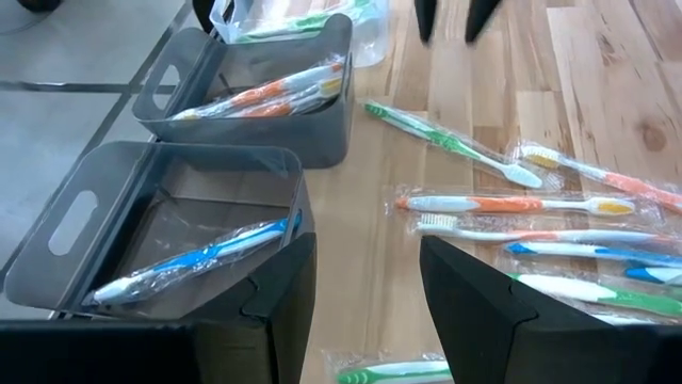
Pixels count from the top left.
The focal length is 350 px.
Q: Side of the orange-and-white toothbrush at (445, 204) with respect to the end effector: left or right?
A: Should be right.
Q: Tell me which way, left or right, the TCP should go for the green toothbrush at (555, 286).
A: Looks like right.
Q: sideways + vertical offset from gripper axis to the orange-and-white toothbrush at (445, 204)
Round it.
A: Go 8 cm right and 5 cm down.
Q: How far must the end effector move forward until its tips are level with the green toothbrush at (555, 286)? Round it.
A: Still 11 cm.
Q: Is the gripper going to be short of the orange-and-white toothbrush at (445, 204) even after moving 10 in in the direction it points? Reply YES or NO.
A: NO
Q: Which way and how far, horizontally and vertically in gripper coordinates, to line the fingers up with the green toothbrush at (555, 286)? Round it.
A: The gripper should go 14 cm right and 9 cm down.
